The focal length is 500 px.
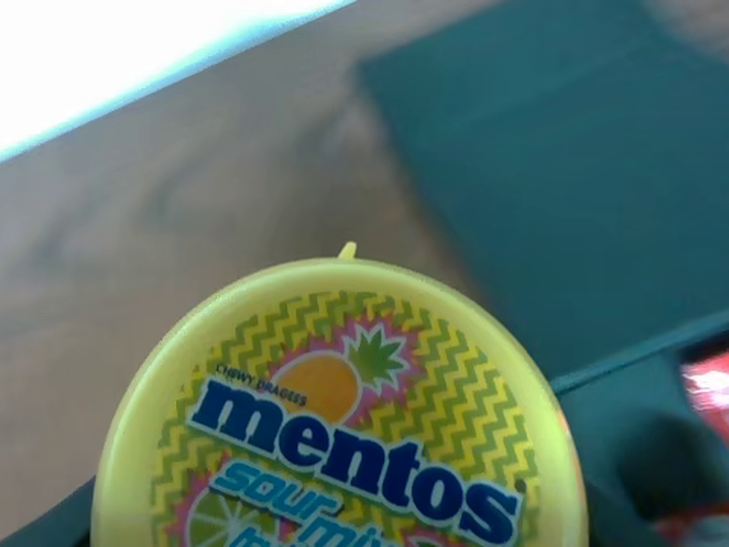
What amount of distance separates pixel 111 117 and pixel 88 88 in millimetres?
27

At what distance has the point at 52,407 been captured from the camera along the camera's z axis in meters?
0.302

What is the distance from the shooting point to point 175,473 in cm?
5.8

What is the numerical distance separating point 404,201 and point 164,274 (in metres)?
0.165

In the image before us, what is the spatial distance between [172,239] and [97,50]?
15.0cm

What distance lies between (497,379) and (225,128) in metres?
0.327

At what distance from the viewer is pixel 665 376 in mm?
270

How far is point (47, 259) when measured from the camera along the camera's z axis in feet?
1.089

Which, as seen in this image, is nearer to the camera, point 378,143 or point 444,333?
point 444,333

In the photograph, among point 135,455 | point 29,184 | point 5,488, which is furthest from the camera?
point 29,184

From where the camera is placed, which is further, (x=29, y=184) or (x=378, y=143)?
(x=29, y=184)

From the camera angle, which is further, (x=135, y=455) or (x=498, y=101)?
(x=498, y=101)

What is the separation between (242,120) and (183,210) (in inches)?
3.02

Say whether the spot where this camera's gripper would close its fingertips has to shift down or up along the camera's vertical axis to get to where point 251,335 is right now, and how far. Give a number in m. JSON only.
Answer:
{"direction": "up", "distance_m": 0.026}

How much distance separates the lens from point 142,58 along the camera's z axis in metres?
0.355

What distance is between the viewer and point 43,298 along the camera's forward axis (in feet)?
1.062

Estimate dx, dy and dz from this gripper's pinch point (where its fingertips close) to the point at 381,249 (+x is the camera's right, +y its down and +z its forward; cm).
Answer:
(1.7, -4.8, 21.5)

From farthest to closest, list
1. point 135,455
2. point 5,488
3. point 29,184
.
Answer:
point 29,184, point 5,488, point 135,455

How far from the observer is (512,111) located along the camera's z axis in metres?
0.324

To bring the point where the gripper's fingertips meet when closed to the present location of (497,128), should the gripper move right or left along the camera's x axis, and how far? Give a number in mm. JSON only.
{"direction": "right", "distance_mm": 91}

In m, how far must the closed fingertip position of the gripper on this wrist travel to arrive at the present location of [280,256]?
0.230

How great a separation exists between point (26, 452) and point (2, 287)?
116 millimetres

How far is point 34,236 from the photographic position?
1.110ft

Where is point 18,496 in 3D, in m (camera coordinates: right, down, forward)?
(-0.213, 0.137, 0.289)

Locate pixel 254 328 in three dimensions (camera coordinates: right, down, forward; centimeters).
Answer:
(-1.4, 0.7, 6.4)

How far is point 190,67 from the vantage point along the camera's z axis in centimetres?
36.5

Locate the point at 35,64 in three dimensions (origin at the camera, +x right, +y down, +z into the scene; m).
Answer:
(-0.232, -0.147, 0.331)
